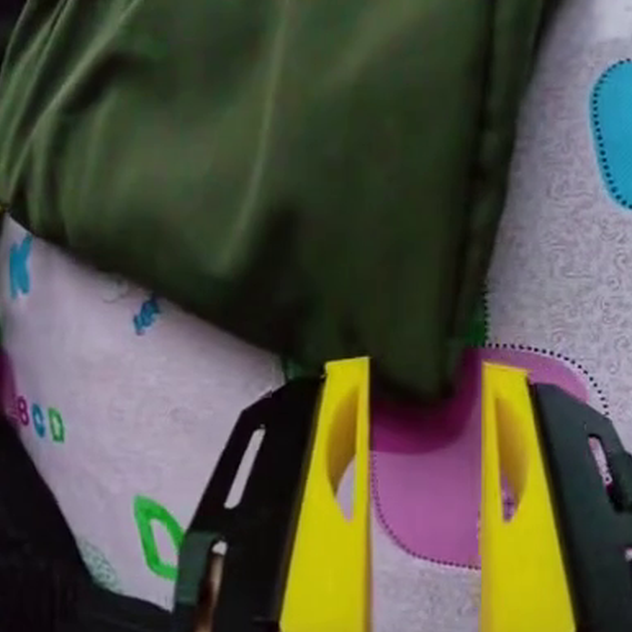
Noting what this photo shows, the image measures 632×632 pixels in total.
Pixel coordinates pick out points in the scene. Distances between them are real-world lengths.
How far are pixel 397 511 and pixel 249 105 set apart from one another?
201mm

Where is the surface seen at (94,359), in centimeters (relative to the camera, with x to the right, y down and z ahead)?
(-18.5, 3.2, 36.5)

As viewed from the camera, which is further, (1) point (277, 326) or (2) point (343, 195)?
(1) point (277, 326)

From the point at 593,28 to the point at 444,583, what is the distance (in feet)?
0.87

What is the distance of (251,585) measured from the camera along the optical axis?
0.07 meters

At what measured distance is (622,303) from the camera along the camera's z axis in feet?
0.48

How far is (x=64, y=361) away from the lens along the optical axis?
0.40m

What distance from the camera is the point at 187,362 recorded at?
291 millimetres

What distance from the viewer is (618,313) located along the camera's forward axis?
5.82 inches

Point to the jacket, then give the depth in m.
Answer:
(298,49), 0.169 m

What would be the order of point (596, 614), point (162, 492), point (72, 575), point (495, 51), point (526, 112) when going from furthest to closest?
point (72, 575)
point (162, 492)
point (526, 112)
point (495, 51)
point (596, 614)

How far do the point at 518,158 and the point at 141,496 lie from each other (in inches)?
13.60

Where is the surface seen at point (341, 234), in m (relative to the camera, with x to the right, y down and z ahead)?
(0.009, -0.031, 0.174)

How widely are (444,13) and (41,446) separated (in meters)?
0.52

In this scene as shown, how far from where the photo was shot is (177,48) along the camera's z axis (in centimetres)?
21.6

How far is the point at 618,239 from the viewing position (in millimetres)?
147

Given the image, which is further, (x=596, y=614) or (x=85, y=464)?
(x=85, y=464)

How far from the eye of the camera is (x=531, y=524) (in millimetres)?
66
